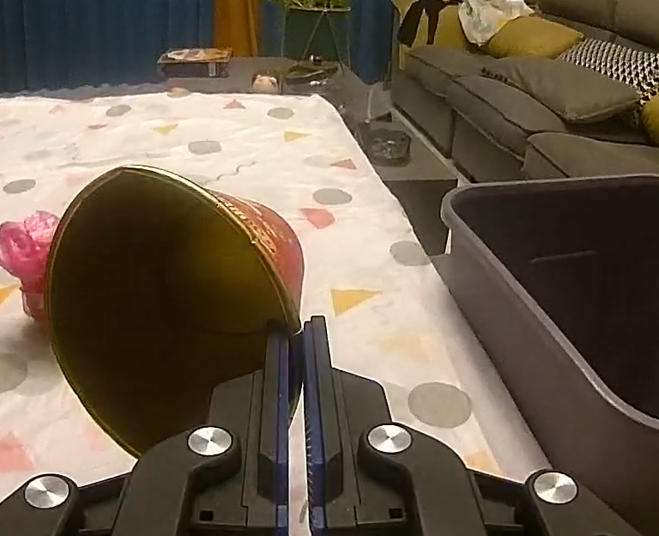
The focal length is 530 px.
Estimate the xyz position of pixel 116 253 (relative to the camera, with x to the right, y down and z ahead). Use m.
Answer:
(-0.059, -0.003, 0.139)

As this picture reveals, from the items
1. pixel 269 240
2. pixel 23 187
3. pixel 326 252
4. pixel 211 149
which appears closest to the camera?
pixel 269 240

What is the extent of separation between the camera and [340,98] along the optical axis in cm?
104.2

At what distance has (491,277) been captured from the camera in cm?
25.3

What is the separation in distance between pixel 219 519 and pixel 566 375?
0.542 ft

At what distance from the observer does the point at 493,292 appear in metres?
0.257

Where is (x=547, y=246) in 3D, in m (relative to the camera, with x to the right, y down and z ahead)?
(0.161, -0.013, 0.367)

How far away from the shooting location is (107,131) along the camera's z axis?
0.529 m

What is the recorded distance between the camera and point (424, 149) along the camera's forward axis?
1222 millimetres

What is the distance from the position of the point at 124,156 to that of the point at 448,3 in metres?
2.608

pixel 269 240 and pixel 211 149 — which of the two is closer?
pixel 269 240

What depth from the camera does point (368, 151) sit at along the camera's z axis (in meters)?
1.146

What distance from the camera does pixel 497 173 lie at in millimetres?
1755

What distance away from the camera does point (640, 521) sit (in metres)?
0.176

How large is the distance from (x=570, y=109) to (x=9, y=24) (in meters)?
3.174

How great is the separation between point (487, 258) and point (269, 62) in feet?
6.229

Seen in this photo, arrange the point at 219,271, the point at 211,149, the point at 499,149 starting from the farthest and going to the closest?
the point at 499,149, the point at 211,149, the point at 219,271

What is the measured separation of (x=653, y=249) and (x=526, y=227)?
0.418ft

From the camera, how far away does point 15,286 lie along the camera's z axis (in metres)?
0.294

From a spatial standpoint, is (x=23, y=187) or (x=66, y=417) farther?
(x=23, y=187)

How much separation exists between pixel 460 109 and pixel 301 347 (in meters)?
1.991

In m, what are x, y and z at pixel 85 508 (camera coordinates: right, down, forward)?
(-0.037, 0.038, 0.070)

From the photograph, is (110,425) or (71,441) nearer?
(110,425)
